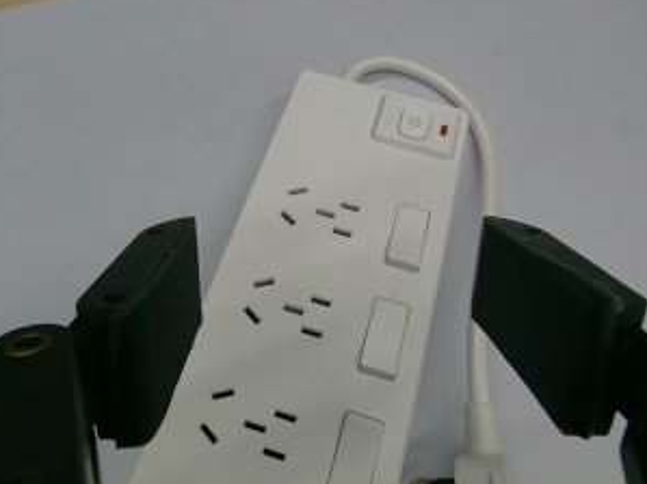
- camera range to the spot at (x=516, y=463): 7.2 in
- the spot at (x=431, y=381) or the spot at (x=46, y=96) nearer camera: the spot at (x=431, y=381)
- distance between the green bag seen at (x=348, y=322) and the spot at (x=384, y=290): not in the image
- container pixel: container not found
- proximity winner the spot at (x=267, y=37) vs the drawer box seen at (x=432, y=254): no drawer box in view
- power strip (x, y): (x=325, y=312)
